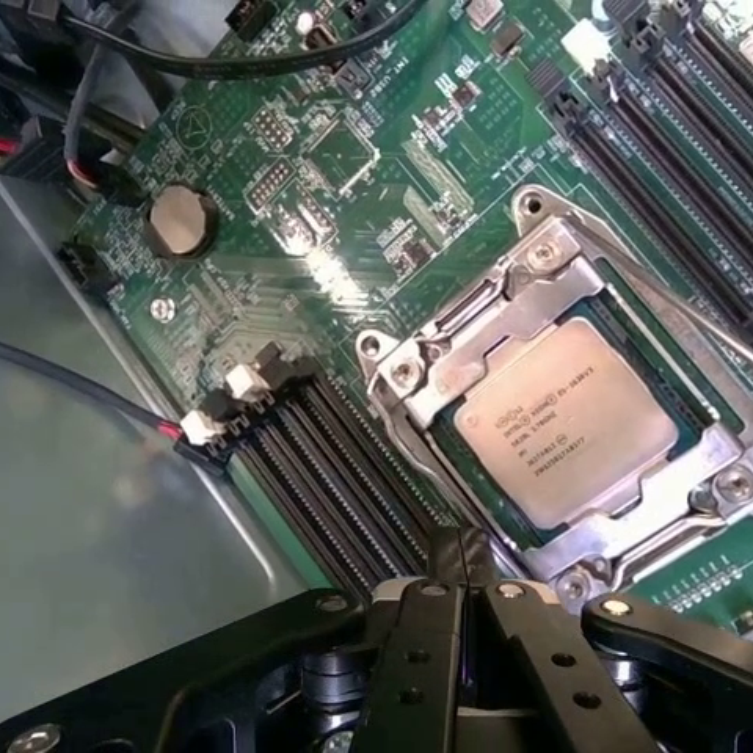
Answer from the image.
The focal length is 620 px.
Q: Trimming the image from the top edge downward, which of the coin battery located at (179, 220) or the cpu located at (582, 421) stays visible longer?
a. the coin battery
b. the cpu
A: b.
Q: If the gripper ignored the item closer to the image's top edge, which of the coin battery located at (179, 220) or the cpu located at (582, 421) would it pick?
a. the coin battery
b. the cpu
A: b.
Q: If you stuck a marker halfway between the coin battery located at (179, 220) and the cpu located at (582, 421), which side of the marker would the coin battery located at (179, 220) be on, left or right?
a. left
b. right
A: a.
